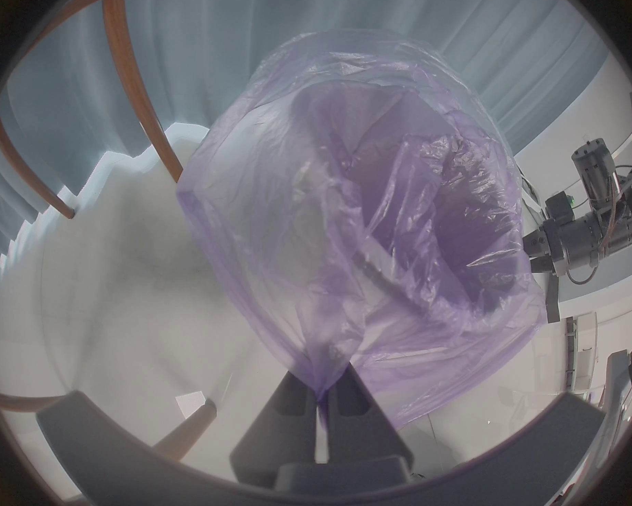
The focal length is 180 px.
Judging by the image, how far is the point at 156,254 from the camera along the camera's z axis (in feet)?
0.90

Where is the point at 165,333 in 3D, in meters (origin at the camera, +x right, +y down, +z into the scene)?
(-0.279, 0.148, 0.248)

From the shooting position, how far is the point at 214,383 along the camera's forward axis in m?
0.24

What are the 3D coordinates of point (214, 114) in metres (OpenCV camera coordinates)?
(-0.237, -0.324, 0.313)

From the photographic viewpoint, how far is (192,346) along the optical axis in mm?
250

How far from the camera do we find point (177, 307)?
257 mm

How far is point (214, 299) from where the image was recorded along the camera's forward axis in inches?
10.80

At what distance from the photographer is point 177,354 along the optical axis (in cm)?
24.3

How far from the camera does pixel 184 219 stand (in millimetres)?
301

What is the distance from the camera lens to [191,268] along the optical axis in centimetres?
27.9

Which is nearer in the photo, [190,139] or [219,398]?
[219,398]

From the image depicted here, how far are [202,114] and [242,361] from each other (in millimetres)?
531

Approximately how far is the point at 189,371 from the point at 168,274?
181 millimetres

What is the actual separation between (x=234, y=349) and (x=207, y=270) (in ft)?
0.47

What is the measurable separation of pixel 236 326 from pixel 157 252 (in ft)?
0.70

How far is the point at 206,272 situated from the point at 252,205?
191 mm

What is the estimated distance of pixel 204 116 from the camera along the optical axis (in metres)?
0.31

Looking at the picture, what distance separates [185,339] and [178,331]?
1.9 cm

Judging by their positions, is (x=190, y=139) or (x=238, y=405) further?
(x=190, y=139)

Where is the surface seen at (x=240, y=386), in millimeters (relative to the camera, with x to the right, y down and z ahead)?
(-131, 230, 247)
